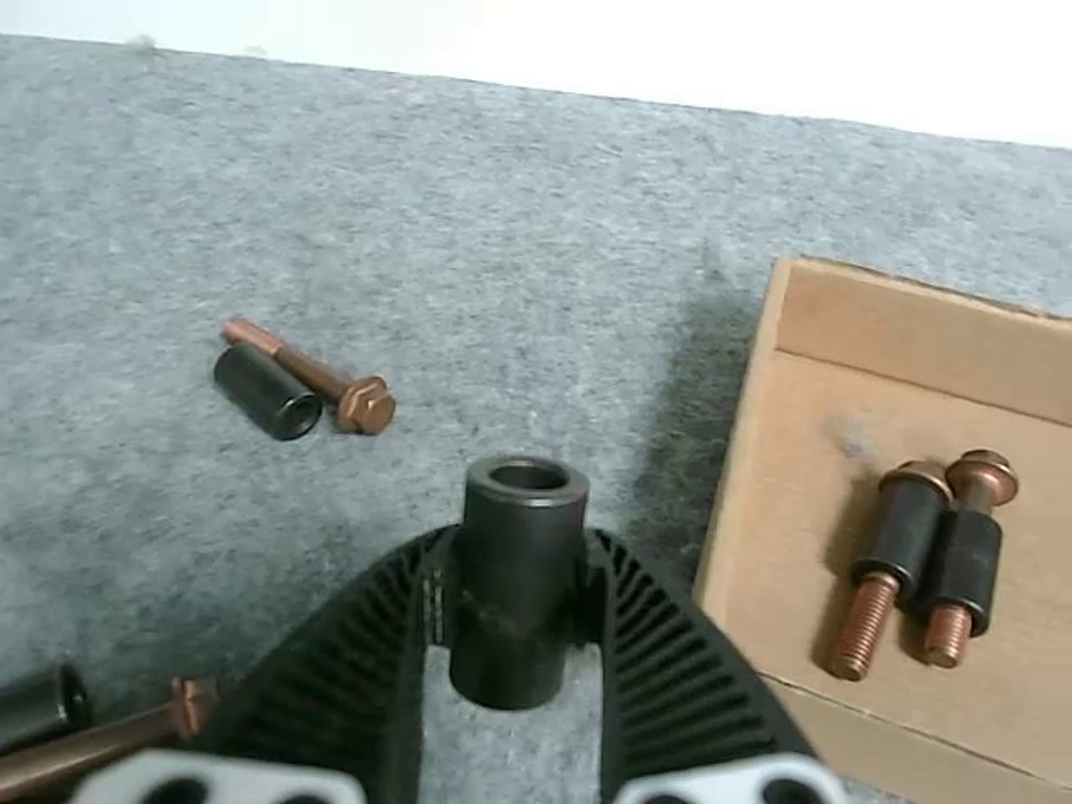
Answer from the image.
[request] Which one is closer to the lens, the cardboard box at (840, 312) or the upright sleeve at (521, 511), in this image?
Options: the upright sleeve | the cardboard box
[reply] the upright sleeve
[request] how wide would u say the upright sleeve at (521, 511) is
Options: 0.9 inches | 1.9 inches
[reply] 0.9 inches
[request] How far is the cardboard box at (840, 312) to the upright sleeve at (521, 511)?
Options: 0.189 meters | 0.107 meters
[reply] 0.189 meters
